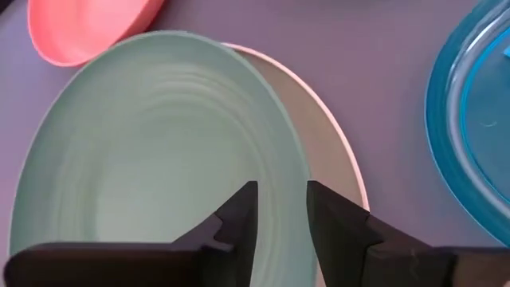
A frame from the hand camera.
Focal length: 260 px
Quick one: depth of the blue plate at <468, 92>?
13.3 centimetres
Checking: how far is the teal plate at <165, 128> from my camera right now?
20.1 centimetres
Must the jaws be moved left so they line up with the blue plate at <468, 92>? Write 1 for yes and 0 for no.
0
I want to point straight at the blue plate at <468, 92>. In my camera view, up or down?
up
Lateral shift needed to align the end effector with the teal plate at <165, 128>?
8.2 centimetres left
